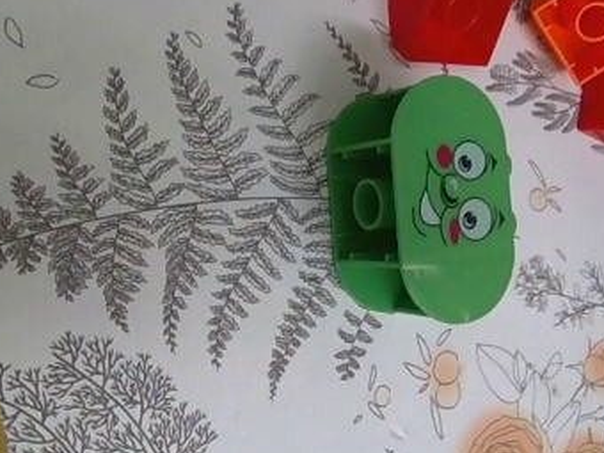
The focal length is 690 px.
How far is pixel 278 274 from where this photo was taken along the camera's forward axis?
0.186 m

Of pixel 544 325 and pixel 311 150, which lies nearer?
pixel 311 150

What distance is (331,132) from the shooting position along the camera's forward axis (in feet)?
0.634

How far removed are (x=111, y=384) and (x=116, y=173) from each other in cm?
4.9

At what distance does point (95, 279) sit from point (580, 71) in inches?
6.74

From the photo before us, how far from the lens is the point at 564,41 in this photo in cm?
22.7

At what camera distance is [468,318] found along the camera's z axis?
17.6 cm

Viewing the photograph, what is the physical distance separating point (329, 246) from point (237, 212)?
2.9 centimetres

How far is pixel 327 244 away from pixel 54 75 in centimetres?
8.3

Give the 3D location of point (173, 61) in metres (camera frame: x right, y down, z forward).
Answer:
(-0.032, -0.041, 0.171)

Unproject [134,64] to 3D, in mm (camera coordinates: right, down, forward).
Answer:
(-41, -39, 166)

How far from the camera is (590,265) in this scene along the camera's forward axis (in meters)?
0.247

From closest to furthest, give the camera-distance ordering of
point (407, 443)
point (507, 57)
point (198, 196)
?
point (198, 196) → point (407, 443) → point (507, 57)

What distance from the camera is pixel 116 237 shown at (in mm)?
165

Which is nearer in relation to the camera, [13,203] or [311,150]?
[13,203]

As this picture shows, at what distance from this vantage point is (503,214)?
183 mm

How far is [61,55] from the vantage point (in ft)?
0.519
